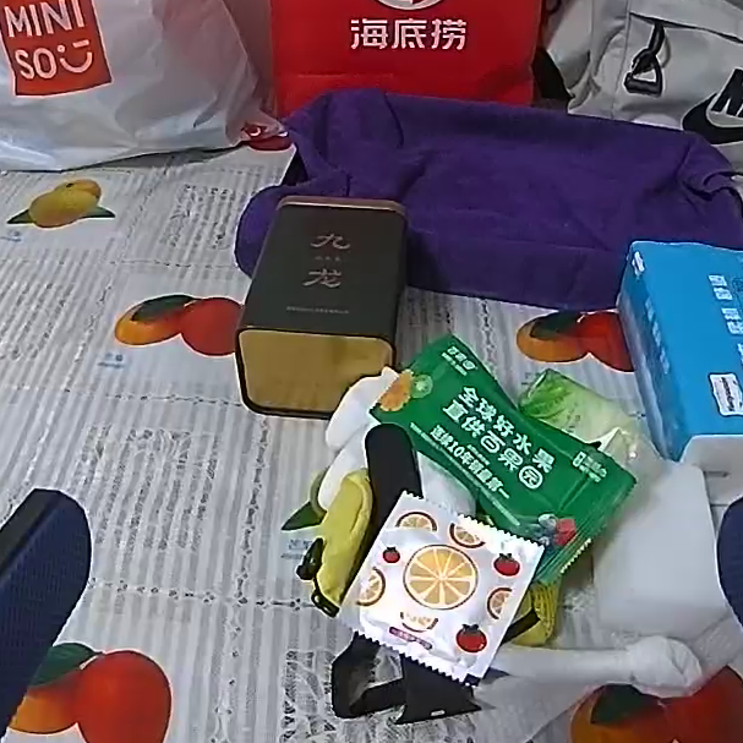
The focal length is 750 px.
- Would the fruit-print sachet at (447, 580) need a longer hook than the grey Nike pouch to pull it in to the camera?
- No
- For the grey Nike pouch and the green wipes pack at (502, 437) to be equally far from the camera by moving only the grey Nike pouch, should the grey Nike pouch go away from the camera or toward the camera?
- Toward the camera
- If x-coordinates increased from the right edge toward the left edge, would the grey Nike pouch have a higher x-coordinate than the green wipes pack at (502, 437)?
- No
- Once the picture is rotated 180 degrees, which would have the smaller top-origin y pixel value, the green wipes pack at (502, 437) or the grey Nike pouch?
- The green wipes pack
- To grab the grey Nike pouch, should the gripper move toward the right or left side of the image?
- Right
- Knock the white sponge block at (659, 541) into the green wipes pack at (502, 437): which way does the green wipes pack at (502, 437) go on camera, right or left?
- Left
